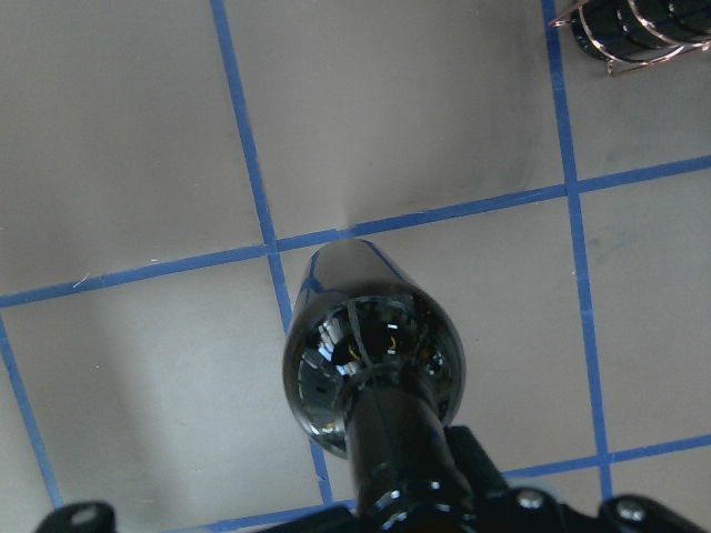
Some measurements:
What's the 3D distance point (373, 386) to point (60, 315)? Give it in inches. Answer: Approximately 14.5 inches.
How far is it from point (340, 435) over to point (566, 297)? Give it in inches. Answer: Approximately 11.8 inches.
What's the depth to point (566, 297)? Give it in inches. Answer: Approximately 16.7 inches.
